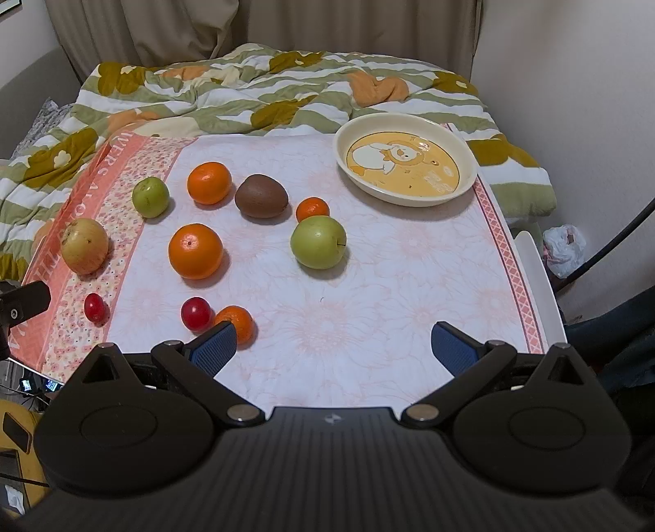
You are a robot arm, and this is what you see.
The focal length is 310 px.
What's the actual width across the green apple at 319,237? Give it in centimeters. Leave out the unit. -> 5.4
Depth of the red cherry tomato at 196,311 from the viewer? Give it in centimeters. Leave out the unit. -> 26.1
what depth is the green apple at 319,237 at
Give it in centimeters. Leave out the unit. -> 28.7
